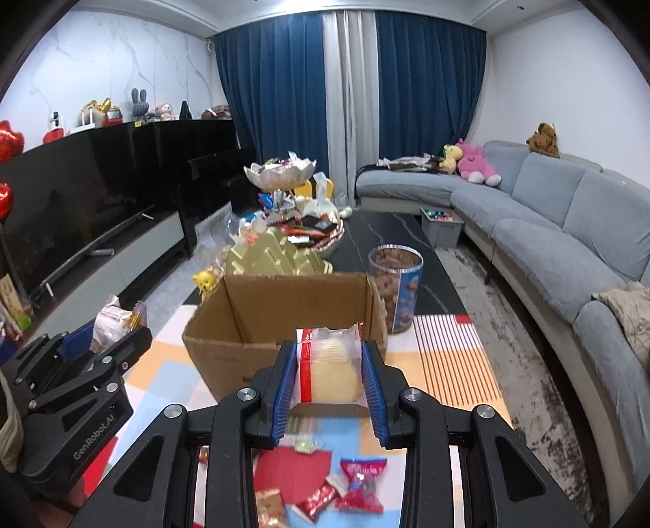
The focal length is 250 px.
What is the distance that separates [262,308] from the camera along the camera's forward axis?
1.284 ft

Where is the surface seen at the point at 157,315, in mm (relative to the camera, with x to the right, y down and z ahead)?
(-963, 202, 1165)

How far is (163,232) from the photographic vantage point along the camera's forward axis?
55.01 inches

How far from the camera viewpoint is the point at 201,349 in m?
0.246

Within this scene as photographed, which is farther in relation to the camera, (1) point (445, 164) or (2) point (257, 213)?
(1) point (445, 164)

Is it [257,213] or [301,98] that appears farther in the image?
[301,98]

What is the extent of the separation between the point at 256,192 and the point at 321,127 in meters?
0.996

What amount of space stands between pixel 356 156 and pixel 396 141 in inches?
18.38

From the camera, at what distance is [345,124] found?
223.6 centimetres

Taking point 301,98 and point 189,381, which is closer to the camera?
point 189,381

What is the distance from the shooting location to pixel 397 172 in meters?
1.900

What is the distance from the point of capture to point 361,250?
0.769 meters

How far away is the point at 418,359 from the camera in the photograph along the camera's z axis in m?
0.404

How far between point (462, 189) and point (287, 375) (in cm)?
192.0

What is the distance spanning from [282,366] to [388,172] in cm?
210.9

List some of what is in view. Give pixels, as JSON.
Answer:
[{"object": "clear-and-red wrapped pastry", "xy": [331, 366]}, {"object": "grey sofa", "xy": [569, 228]}]

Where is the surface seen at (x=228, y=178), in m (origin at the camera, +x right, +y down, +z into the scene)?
(-0.888, -0.897, 1.978)

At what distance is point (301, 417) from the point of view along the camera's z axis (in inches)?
12.65
